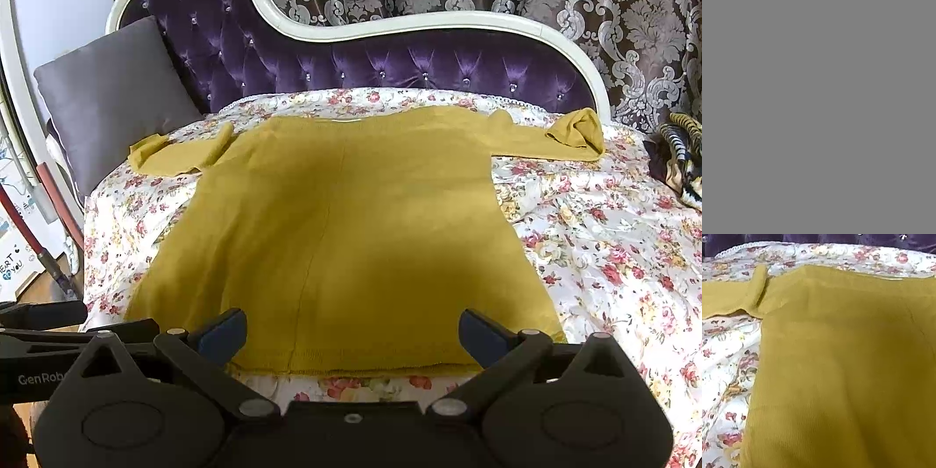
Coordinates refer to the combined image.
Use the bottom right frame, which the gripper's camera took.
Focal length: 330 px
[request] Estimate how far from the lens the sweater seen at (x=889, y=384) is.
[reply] Looks like 30.4 cm.
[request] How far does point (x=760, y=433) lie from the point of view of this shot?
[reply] 25.5 cm.
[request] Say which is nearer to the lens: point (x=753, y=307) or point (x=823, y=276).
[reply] Point (x=753, y=307), it seems.
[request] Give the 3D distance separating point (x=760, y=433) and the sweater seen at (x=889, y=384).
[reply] I get 12.8 cm.
